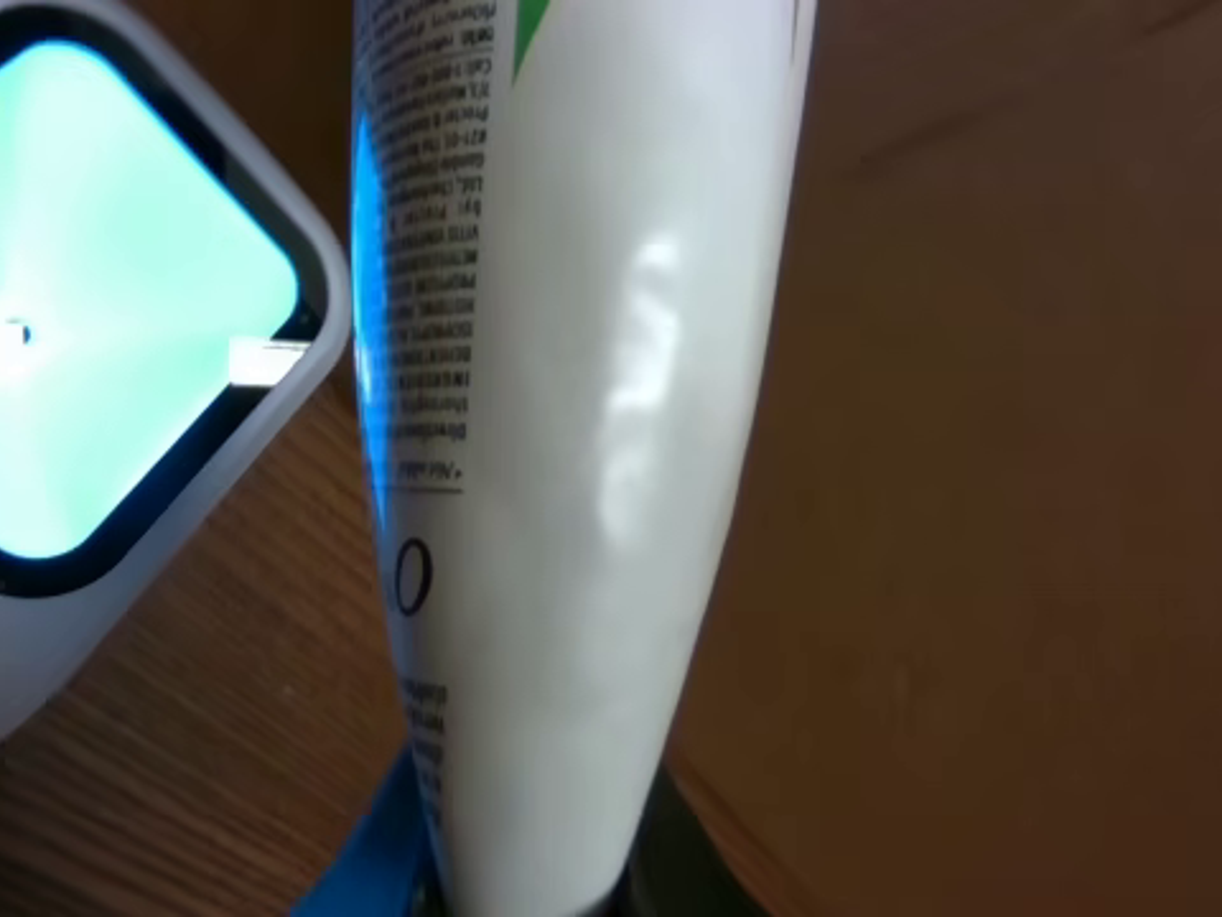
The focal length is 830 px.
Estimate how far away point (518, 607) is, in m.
0.064
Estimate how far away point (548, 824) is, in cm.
6.4
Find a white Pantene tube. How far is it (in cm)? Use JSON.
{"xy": [576, 126], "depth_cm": 6.2}
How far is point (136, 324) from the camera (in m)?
0.150
